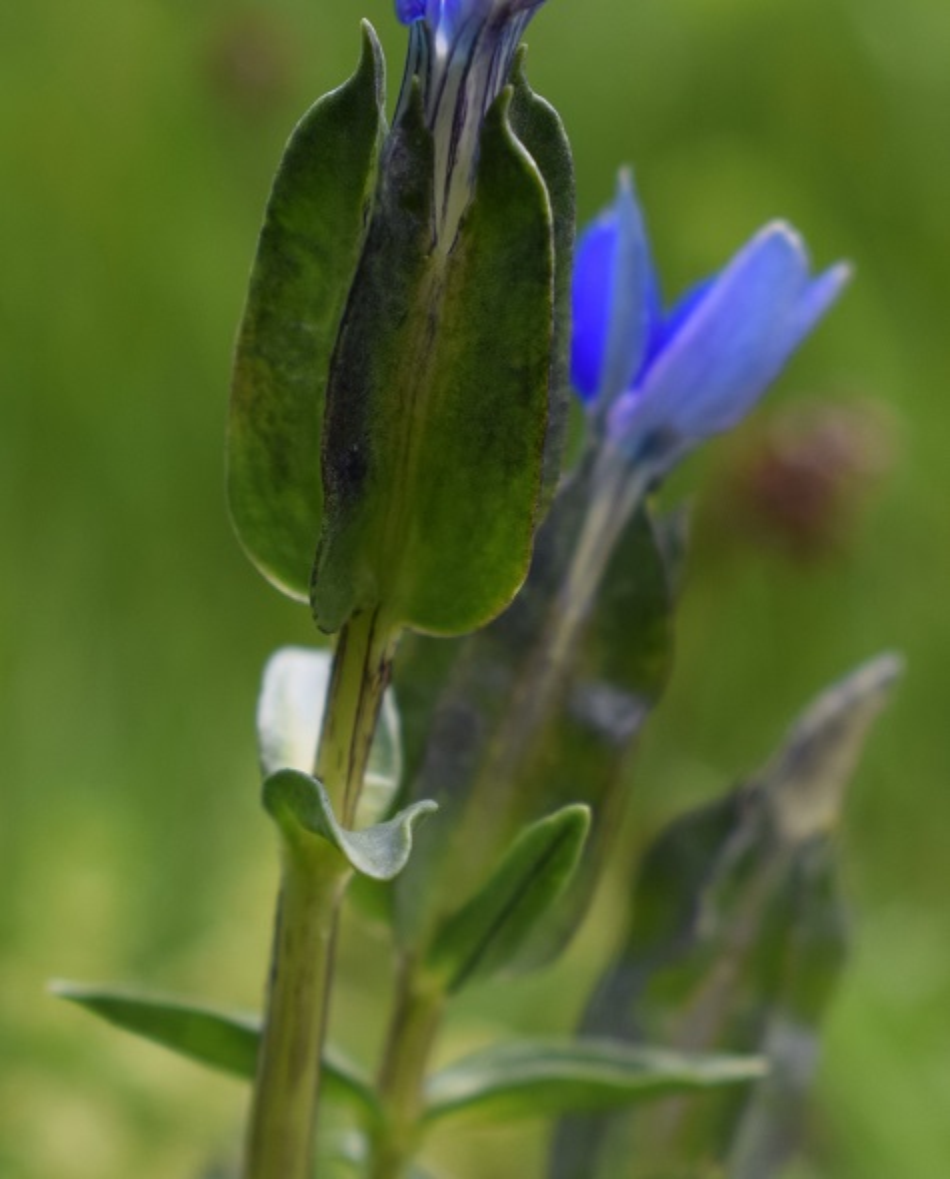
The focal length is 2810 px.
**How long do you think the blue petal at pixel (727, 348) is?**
Best guess, 1.0 cm.

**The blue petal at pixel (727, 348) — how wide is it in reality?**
I'd estimate 0.4 cm.

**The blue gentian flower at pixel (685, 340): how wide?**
It measures about 1.1 cm.

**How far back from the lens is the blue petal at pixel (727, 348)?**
I'd estimate 10.8 cm.

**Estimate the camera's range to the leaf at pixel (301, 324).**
That's 9.3 cm.

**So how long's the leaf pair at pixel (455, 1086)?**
About 2.8 cm.

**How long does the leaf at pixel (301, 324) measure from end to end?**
It measures roughly 1.8 cm.

